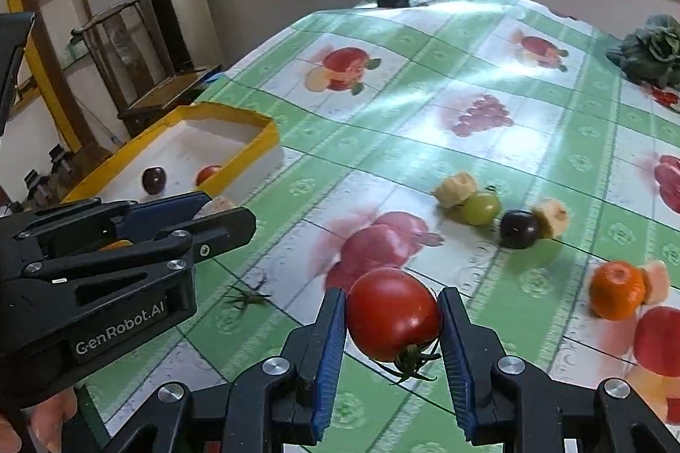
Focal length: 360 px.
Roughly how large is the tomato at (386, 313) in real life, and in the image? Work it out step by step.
Physical size ~ 3.2 cm
Opposite edges: (351, 287), (429, 345)
Size in pixels = sqrt((429 - 351)**2 + (345 - 287)**2) = 97 px
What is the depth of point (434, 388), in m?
0.171
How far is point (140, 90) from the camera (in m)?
1.420
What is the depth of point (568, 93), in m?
0.374
